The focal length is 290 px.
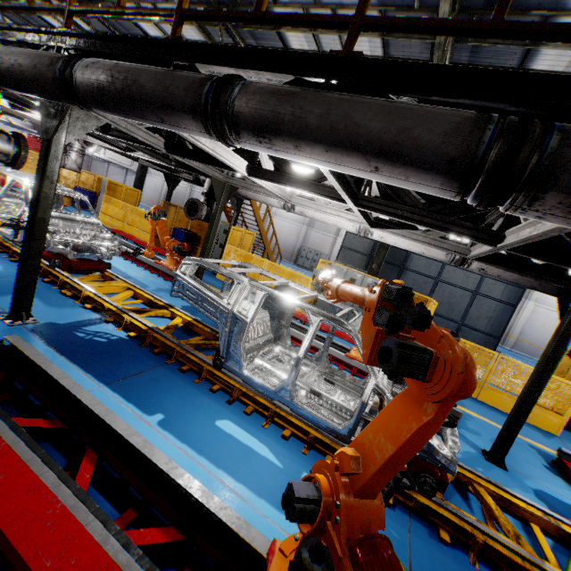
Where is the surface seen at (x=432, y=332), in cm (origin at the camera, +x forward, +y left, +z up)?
(162, -83, -26)

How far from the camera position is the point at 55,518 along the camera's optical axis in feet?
5.64

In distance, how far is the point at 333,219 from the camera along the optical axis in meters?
6.65

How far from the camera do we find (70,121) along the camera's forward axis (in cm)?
415

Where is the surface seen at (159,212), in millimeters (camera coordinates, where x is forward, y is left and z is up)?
(8305, 3672, 2115)

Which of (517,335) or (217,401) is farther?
(517,335)

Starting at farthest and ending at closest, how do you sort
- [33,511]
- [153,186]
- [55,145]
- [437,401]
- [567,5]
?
[153,186] → [567,5] → [55,145] → [33,511] → [437,401]

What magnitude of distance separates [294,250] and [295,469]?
26995 millimetres

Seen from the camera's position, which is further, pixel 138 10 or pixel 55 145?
pixel 55 145

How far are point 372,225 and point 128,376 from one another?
5320 millimetres

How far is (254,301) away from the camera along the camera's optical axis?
4145mm

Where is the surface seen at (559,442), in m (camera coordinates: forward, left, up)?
(7.37, -7.08, -4.06)

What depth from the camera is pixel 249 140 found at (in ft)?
7.41

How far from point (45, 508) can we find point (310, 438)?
9.61 feet

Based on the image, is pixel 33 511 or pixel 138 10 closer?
pixel 33 511

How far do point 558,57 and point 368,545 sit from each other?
11.4 metres

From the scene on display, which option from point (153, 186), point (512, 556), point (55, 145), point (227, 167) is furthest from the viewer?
point (153, 186)

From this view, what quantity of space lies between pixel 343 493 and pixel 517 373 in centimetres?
898

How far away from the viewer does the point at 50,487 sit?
2.08 metres

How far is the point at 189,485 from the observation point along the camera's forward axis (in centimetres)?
245

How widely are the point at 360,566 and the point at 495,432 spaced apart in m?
7.10

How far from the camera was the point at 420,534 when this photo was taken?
10.6 feet

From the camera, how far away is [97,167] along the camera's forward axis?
42.1 meters
